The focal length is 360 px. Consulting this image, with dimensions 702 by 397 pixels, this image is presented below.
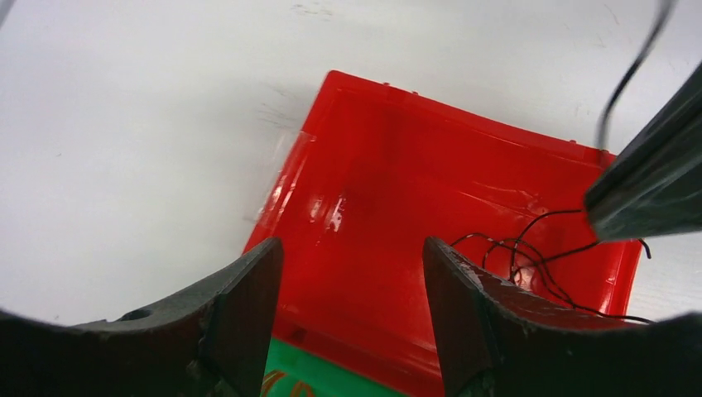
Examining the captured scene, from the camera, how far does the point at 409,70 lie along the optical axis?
0.797ft

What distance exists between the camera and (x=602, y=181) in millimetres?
101

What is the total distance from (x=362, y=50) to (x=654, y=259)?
22.4cm

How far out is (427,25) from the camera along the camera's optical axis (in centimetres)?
25.1

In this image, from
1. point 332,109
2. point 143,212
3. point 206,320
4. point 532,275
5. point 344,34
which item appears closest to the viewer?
point 206,320

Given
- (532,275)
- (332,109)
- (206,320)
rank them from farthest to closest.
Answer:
1. (532,275)
2. (332,109)
3. (206,320)

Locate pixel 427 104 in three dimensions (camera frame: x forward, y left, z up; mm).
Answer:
(157, -31, 42)

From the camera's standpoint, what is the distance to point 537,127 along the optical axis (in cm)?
22.9

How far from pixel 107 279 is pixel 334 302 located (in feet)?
0.468

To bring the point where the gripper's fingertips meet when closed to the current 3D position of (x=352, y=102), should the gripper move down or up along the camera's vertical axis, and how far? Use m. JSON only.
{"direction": "up", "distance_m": 0.063}

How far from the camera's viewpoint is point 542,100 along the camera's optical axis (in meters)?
0.233

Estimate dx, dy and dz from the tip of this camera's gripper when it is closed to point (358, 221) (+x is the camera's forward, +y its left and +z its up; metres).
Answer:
(0.067, -0.003, 0.005)

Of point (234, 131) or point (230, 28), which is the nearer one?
point (234, 131)

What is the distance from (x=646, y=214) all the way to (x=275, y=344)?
0.418 ft

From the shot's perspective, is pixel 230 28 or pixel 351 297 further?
pixel 230 28

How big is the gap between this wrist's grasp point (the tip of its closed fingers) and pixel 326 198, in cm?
6.1

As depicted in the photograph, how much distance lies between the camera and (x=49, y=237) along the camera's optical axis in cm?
22.8

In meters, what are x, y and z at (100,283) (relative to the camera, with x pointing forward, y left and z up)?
(0.219, 0.159, -0.052)

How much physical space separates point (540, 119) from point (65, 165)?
31.8cm

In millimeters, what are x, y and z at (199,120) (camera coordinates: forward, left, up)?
(243, 108, 54)

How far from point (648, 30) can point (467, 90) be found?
0.133 m

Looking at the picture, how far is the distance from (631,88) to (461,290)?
8.97 inches

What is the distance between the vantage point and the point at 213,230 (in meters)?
0.223

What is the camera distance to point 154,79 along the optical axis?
252mm

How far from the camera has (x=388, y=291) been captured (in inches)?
8.12

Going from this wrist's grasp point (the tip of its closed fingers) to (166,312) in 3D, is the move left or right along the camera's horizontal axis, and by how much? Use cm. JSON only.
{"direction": "left", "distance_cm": 3.8}

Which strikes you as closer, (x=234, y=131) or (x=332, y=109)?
(x=332, y=109)
